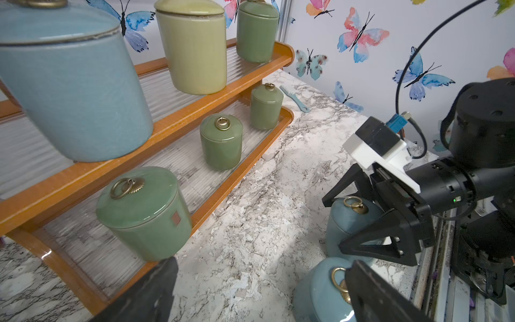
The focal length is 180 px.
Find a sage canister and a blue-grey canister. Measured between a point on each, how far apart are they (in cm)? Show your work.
Sage canister: pixel (142, 208), depth ≈ 18.1 cm
Blue-grey canister: pixel (68, 75), depth ≈ 11.0 cm
Offset across the image ≈ 9.3 cm
Depth offset = 18.1 - 11.0 = 7.1 cm
Distance = √(offset across the image² + depth offset²) = √(9.3² + 7.1²) = 11.7 cm
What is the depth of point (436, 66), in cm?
50.3
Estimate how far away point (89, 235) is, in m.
0.254
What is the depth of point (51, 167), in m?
0.148
